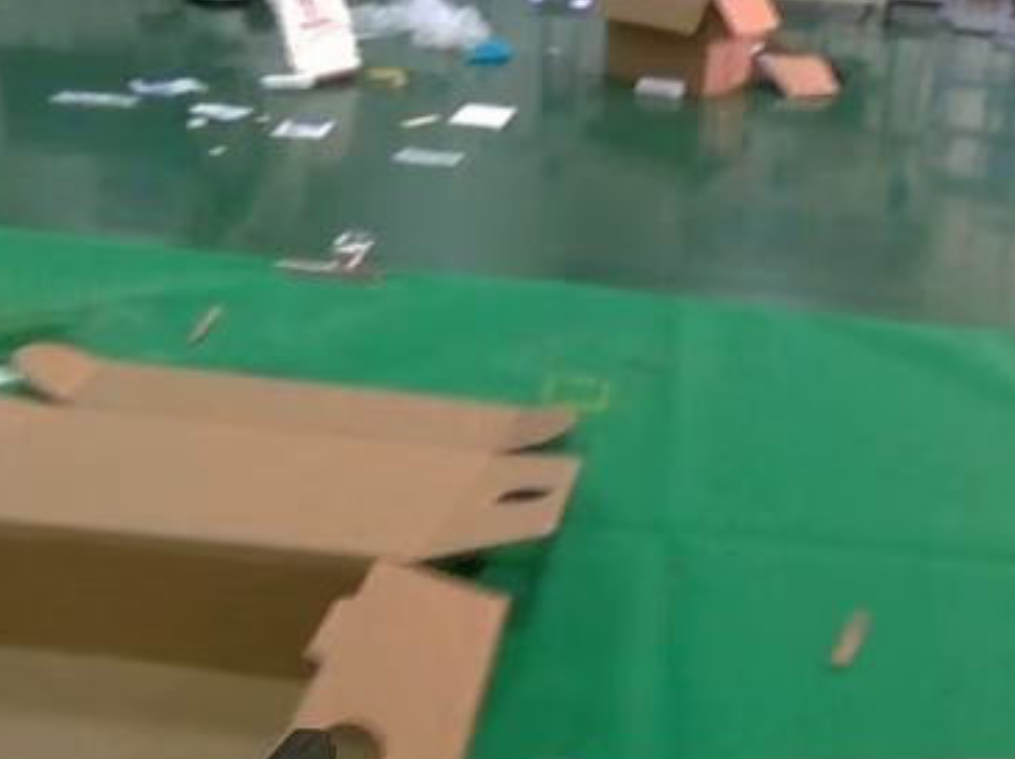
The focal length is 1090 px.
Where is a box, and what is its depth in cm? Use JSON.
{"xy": [688, 37], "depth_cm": 397.8}
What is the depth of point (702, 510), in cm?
54.2
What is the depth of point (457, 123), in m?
3.597
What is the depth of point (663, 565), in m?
0.502
